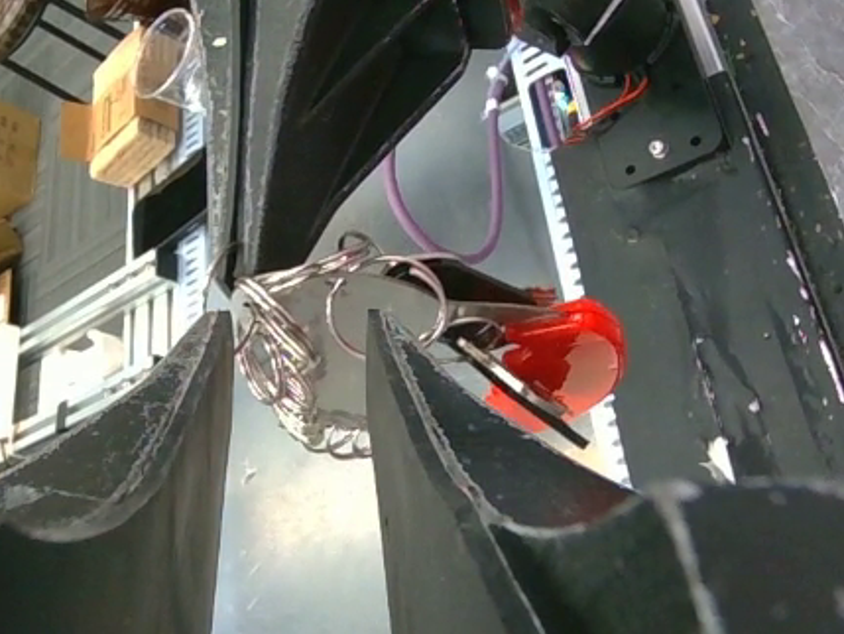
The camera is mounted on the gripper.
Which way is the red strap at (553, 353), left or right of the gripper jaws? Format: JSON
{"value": "right"}
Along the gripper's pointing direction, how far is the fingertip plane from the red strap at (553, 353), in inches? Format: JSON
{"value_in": 0.4}
